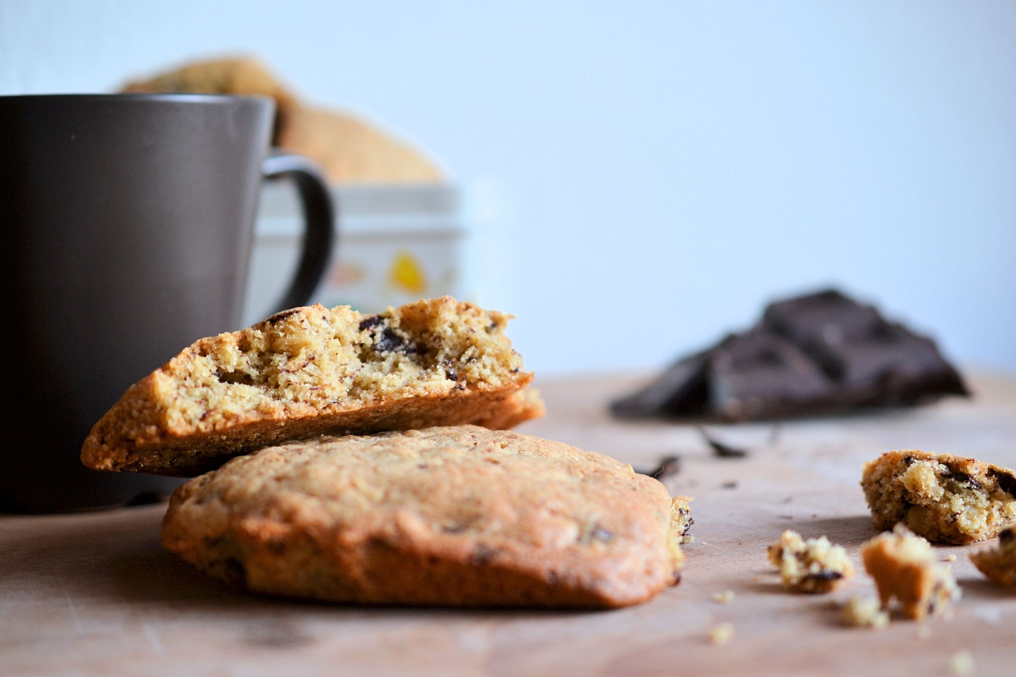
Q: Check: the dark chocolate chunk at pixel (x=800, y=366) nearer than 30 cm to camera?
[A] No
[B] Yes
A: [A] No
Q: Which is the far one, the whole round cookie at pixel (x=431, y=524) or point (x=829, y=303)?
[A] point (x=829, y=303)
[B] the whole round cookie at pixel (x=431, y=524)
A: [A] point (x=829, y=303)
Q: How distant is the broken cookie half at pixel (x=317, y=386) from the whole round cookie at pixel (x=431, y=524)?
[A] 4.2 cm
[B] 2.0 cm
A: [A] 4.2 cm
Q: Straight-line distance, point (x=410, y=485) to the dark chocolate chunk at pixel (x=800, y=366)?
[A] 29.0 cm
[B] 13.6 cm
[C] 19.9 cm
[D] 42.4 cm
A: [C] 19.9 cm
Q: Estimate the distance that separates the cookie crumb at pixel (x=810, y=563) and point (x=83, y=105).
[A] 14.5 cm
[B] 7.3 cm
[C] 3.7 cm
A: [A] 14.5 cm
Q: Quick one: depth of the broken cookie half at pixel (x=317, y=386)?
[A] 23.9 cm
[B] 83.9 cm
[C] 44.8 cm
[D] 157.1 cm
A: [A] 23.9 cm
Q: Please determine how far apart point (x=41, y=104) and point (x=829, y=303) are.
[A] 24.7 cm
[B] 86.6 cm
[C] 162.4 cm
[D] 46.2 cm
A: [A] 24.7 cm
